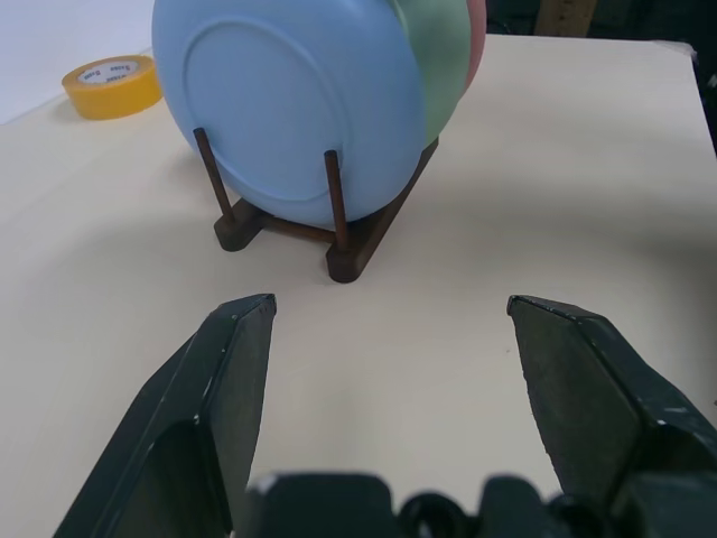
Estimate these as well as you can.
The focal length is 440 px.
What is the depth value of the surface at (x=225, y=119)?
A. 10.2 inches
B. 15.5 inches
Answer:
A. 10.2 inches
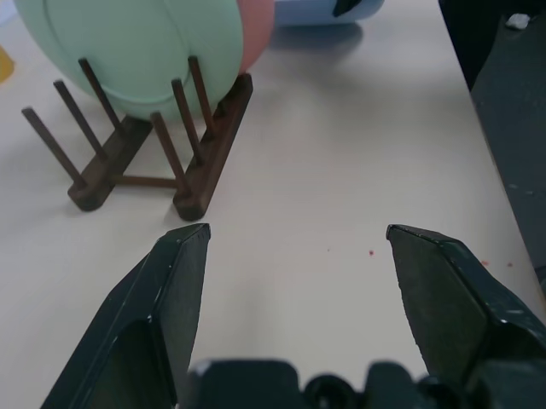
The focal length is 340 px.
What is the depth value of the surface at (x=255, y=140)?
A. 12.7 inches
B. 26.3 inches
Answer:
A. 12.7 inches
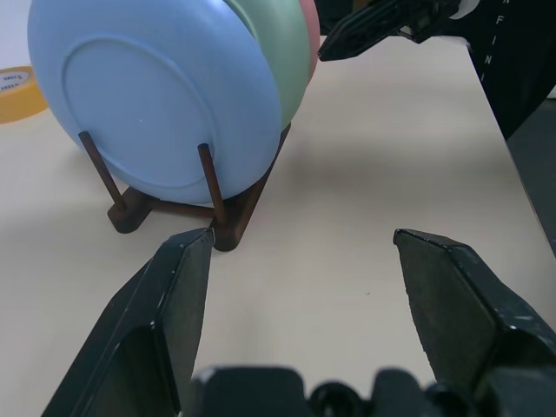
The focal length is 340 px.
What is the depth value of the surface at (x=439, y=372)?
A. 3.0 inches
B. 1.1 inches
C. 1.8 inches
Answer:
A. 3.0 inches
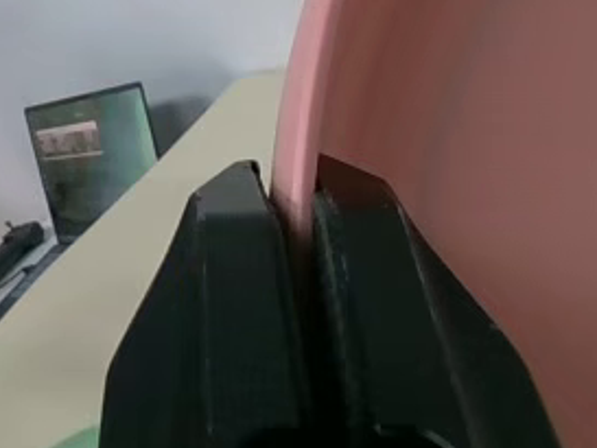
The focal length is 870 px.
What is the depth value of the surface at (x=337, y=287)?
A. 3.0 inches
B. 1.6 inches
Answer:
A. 3.0 inches
